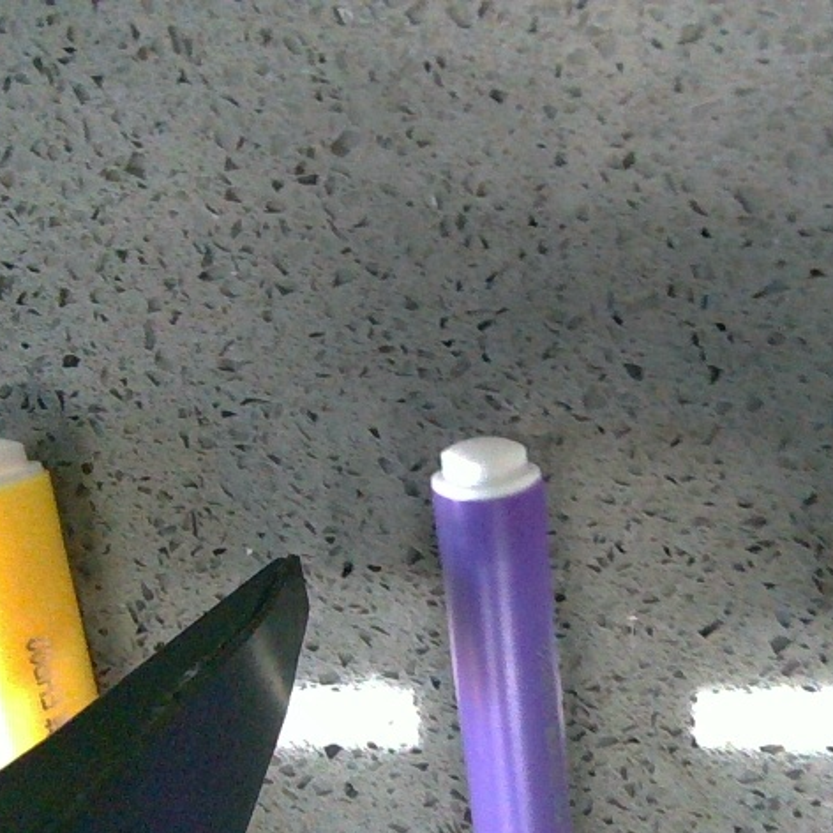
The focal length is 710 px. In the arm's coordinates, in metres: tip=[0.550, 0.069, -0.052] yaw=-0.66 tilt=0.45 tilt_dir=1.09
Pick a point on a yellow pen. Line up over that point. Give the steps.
Yellow pen: pixel (13, 604)
Spot straight below the gripper: (574, 568)
Error right in the picture ≈ -0.081 m
Error up in the picture ≈ -0.006 m
Picture right, in the arm's axes = (cos(yaw), sin(yaw)) = (cos(-0.66), sin(-0.66)) = (0.790, -0.613)
Picture up, in the arm's axes = (-sin(yaw), cos(yaw)) = (0.613, 0.790)
Move = error right * picture right + error up * picture up = -0.081 * (0.790, -0.613) + (-0.006) * (0.613, 0.790) = (-0.068, 0.045) m
New position = tip + move = (0.550, 0.069) + (-0.068, 0.045) = (0.482, 0.114) m
Distance to move = sqrt((-0.068)^2 + 0.045^2) = 0.082 m
Lined up before moving (within 0.02 m)? 0.082 >= 0.02, so no
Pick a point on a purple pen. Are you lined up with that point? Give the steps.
Purple pen: pixel (491, 525)
Spot straight below the gripper: (574, 568)
Error right in the picture ≈ -0.011 m
Error up in the picture ≈ 0.009 m
Picture right, in the arm's axes = (cos(yaw), sin(yaw)) = (cos(-0.66), sin(-0.66)) = (0.790, -0.613)
Picture up, in the arm's axes = (-sin(yaw), cos(yaw)) = (0.613, 0.790)
Move = error right * picture right + error up * picture up = -0.011 * (0.790, -0.613) + 0.009 * (0.613, 0.790) = (-0.003, 0.014) m
New position = tip + move = (0.550, 0.069) + (-0.003, 0.014) = (0.547, 0.083) m
Distance to move = sqrt((-0.003)^2 + 0.014^2) = 0.014 m
Lined up (within 0.02 m)? 0.014 < 0.02, so yes
